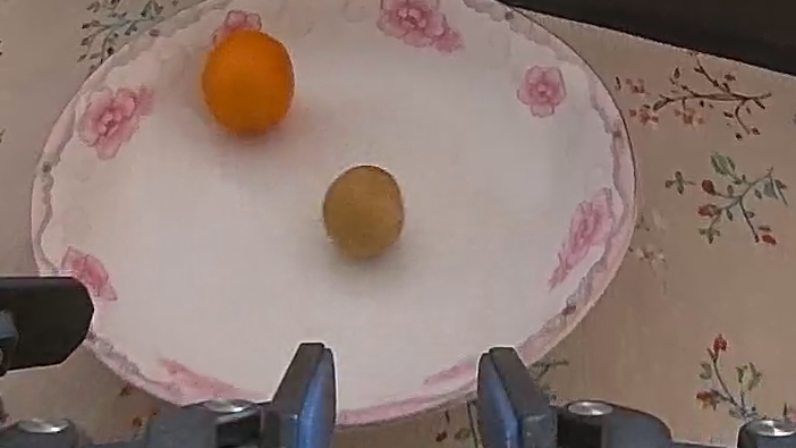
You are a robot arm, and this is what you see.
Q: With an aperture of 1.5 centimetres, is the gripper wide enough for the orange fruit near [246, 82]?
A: No.
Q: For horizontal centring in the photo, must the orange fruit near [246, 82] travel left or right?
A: Right.
